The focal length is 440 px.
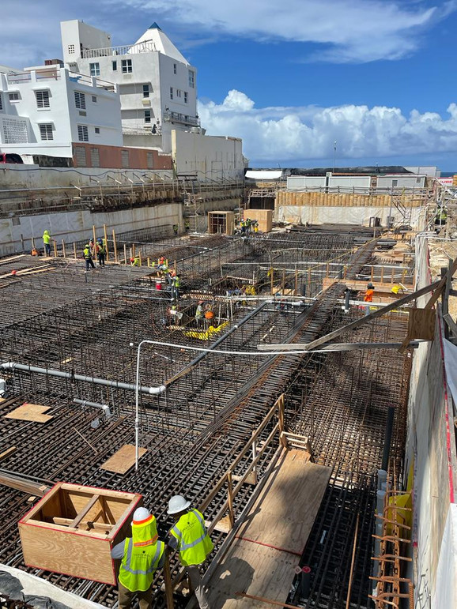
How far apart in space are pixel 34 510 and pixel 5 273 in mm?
17282

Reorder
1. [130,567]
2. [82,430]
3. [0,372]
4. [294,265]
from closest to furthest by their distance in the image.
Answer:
[130,567]
[82,430]
[0,372]
[294,265]

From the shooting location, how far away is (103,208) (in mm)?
31875

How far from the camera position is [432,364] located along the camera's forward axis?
18.2 ft

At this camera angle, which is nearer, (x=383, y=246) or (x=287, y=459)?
(x=287, y=459)

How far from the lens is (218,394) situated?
10.1 metres

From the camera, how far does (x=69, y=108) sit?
3975 centimetres

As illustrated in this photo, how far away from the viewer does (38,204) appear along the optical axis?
2773cm

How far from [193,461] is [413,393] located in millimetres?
4549

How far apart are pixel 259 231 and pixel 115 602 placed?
33648 mm

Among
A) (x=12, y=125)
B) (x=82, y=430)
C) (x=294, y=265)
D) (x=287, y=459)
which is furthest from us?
(x=12, y=125)

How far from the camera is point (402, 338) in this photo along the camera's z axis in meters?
13.1

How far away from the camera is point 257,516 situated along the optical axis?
5773mm

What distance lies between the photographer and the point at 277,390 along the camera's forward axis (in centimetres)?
991

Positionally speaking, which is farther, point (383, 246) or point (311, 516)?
point (383, 246)

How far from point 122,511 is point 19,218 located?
23900 millimetres

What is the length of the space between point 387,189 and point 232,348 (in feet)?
121

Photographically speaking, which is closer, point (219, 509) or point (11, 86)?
point (219, 509)

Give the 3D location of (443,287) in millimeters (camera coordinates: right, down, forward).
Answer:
(2474, -191, 5105)

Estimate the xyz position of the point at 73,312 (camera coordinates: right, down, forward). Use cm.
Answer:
(-513, 26, 1462)

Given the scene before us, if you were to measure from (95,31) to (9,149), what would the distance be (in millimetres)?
27850

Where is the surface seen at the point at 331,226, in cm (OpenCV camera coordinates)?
(953, -723, 4094)

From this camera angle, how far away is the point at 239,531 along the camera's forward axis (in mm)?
5543
